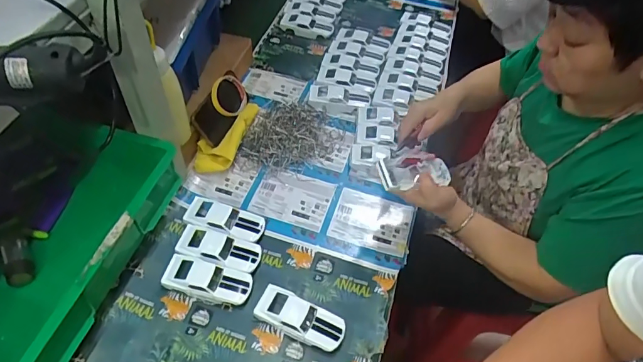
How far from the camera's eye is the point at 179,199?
0.756 meters

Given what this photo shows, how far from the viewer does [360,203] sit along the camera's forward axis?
82.0 centimetres

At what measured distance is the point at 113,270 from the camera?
0.656 meters

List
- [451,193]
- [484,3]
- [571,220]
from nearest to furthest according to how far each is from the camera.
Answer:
[571,220]
[451,193]
[484,3]

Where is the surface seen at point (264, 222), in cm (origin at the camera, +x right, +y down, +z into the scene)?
(-9.6, 6.9, 75.4)

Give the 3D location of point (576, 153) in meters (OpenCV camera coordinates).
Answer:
(0.365, -0.039, 0.642)

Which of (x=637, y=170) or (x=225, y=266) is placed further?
(x=225, y=266)

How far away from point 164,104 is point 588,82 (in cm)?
62.6

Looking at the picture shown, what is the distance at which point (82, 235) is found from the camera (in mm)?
641

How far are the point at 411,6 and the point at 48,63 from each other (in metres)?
0.954

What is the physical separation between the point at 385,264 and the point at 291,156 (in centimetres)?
26.7

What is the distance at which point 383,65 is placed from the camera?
1002 mm

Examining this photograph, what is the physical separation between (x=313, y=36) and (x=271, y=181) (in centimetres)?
39.9

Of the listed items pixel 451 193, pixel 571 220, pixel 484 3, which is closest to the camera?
pixel 571 220

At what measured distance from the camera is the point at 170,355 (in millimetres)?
615

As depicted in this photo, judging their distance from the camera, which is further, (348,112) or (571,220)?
(348,112)

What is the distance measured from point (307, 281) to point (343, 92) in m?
0.423

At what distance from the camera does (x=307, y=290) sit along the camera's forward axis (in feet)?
2.287

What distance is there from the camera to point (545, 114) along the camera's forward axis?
700 mm

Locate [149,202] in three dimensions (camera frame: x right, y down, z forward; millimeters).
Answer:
(-283, 36, 738)

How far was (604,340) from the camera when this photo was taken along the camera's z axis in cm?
36.3

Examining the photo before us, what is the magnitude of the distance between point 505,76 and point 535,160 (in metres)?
0.230

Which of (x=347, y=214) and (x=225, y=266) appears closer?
(x=225, y=266)
